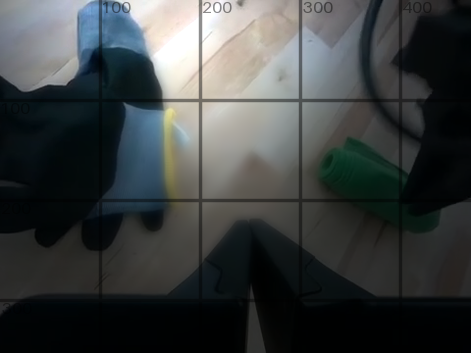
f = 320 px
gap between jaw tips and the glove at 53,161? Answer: Distance from the fingertips to the glove at 53,161: 153 millimeters.
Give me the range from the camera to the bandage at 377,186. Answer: From the lens, the bandage at 377,186 is about 299 millimeters away.
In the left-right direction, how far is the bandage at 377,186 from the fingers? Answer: I need to move sideways to line up with the bandage at 377,186, and the move is 136 millimeters to the right.
